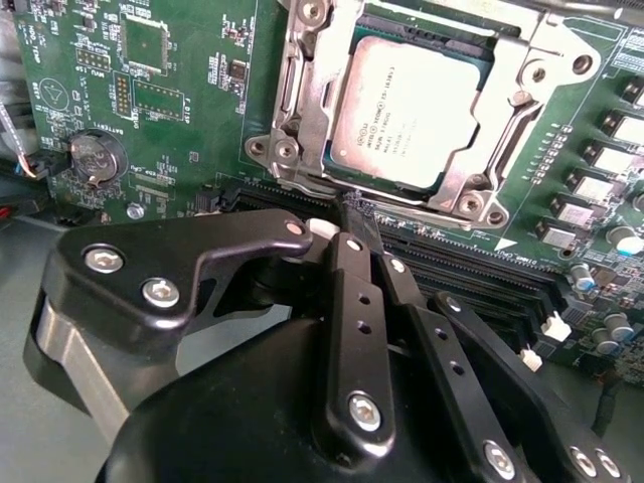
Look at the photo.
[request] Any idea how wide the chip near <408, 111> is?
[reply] For the chip near <408, 111>, the width is 0.044 m.
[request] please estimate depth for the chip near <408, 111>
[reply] In camera coordinates, the chip near <408, 111> has a depth of 0.127 m.
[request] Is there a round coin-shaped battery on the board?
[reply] Yes, there is a round coin-shaped battery on the board.
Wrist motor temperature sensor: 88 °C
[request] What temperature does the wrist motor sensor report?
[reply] 88 °C
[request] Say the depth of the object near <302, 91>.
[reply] Along the camera's viewing axis, the object near <302, 91> is 0.132 m out.
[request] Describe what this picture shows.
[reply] A black robotic hand with metal screws reaches over a green computer motherboard that has a processor held in a metal socket.
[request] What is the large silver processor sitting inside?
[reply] A metal socket frame
